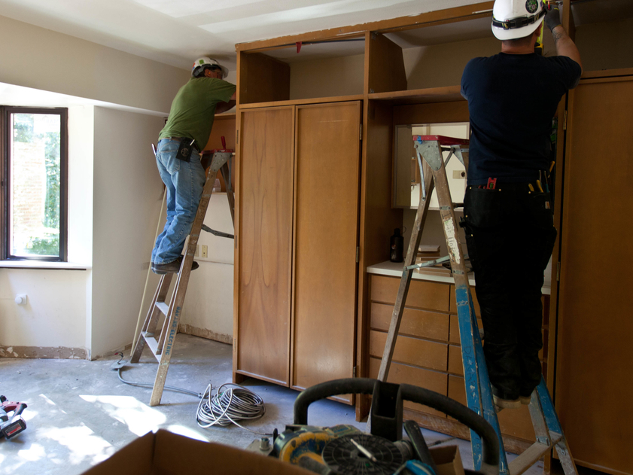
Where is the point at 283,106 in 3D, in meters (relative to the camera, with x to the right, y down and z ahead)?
(-0.23, -0.89, 3.23)

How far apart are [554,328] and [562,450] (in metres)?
0.57

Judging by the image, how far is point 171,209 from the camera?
3495 millimetres

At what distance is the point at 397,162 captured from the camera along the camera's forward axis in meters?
3.28

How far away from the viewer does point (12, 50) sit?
317cm

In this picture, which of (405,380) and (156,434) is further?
(405,380)

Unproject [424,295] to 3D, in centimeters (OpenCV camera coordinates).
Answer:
(63, 34, 282)

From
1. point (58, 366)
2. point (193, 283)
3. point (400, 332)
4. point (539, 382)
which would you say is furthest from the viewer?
point (193, 283)

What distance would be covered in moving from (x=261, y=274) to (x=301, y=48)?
1.64 meters

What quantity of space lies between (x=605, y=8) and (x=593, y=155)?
87cm

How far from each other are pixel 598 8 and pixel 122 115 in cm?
355

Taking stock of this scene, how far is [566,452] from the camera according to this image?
7.68 feet

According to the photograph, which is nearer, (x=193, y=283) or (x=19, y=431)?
(x=19, y=431)

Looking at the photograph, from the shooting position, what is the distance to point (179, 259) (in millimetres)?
3430

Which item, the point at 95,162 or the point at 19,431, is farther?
the point at 95,162

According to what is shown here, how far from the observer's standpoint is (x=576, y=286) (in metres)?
2.39

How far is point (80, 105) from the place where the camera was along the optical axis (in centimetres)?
388

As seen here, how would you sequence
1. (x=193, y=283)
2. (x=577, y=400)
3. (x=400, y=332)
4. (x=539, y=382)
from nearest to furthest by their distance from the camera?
(x=539, y=382) → (x=577, y=400) → (x=400, y=332) → (x=193, y=283)

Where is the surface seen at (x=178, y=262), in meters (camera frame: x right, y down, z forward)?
(-0.99, 0.18, 3.43)

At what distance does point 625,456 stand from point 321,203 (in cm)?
209

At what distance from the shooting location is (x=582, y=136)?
7.65 feet

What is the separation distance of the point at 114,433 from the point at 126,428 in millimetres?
83

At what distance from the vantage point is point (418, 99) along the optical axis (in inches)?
122
